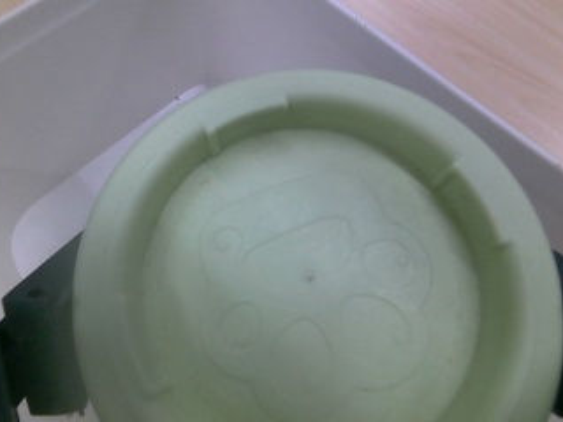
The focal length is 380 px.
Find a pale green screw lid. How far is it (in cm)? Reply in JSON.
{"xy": [317, 276], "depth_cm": 6.6}
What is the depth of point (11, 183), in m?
0.190
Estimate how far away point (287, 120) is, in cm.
7.5
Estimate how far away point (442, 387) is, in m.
0.062
